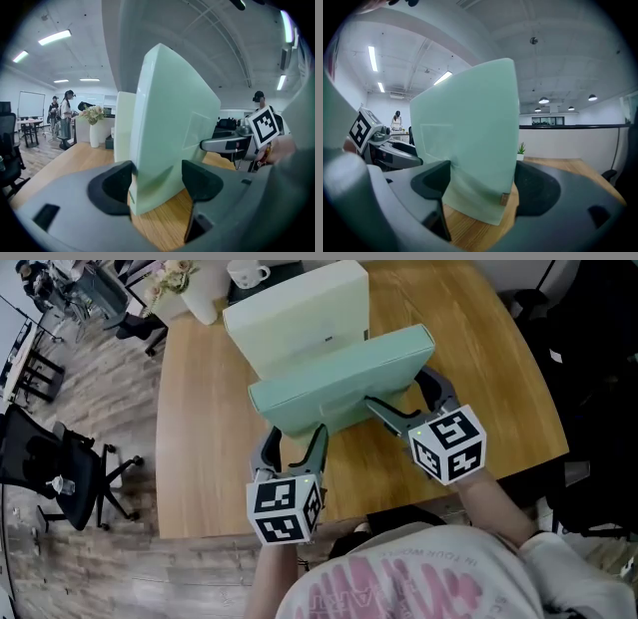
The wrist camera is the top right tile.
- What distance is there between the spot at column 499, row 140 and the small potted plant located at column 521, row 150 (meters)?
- About 0.513 m
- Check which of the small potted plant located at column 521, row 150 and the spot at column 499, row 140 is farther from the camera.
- The small potted plant located at column 521, row 150
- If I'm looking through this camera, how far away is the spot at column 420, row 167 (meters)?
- About 0.051 m
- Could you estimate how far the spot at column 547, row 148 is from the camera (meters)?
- About 0.453 m
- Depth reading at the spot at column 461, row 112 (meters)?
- About 0.072 m
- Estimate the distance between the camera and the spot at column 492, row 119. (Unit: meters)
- About 0.062 m
